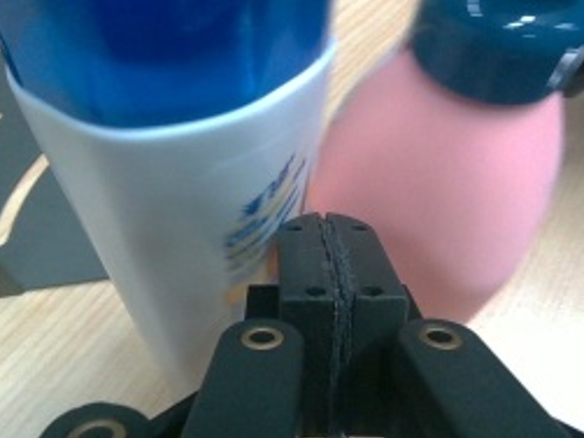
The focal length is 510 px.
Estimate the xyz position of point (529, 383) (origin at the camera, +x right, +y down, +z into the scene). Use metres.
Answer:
(0.092, 0.064, 0.195)

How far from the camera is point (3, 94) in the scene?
25.8 centimetres

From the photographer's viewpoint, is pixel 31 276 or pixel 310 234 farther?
pixel 31 276

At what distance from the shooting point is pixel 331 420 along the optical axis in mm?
82

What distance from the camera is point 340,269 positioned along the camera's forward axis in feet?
0.294

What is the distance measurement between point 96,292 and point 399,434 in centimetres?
15.9

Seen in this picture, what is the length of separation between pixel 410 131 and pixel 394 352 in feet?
0.194

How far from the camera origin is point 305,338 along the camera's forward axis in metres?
0.080

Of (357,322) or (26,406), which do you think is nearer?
(357,322)

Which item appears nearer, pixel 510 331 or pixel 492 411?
pixel 492 411

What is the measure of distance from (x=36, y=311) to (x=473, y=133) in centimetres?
17.4

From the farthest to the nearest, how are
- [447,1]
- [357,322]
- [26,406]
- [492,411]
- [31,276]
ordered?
[31,276] → [26,406] → [447,1] → [357,322] → [492,411]

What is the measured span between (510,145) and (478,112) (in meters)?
0.011

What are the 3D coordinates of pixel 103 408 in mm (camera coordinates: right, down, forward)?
(-24, 24, 61)

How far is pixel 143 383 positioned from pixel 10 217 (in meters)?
0.099

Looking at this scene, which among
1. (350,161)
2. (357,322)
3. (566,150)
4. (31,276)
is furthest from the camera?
(566,150)

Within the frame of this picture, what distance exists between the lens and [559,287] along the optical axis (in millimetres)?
219

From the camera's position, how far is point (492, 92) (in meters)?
0.104

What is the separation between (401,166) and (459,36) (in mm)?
32

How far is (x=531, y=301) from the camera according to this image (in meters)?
0.214

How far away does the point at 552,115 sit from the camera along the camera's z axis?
11.4 centimetres

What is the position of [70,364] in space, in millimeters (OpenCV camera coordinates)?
(-84, 55, 186)

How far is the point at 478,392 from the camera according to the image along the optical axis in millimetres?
61
